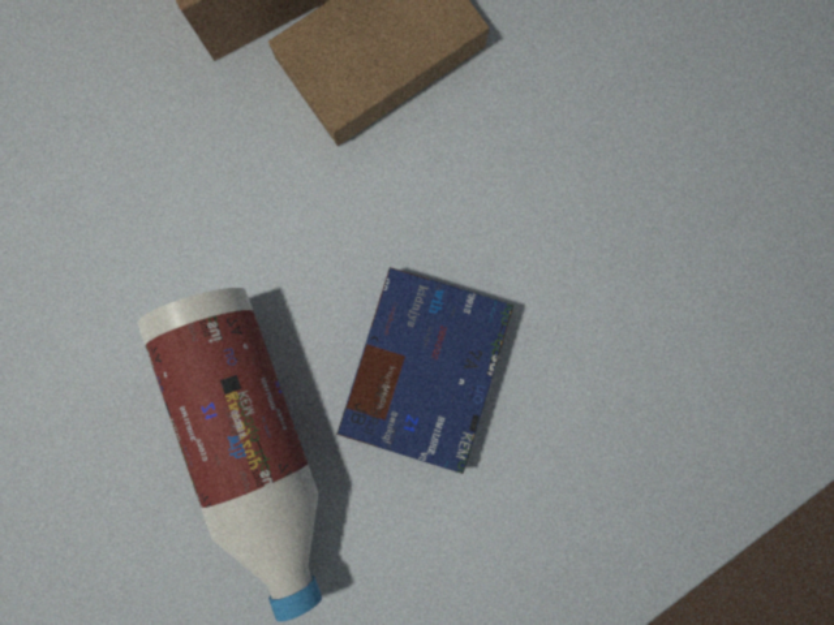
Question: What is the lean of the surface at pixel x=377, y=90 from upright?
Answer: 90°

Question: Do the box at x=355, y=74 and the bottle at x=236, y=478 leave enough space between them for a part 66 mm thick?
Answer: Yes

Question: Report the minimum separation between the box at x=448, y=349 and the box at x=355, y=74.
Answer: 97 mm

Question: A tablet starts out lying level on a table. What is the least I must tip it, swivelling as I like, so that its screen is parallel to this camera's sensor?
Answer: 4°

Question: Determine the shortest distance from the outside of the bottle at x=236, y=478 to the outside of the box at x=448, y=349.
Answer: 23 mm

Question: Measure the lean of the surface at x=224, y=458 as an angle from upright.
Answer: 87°

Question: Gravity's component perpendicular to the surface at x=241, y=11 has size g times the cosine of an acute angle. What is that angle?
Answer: 90°

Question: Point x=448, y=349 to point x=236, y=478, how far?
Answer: 152 mm

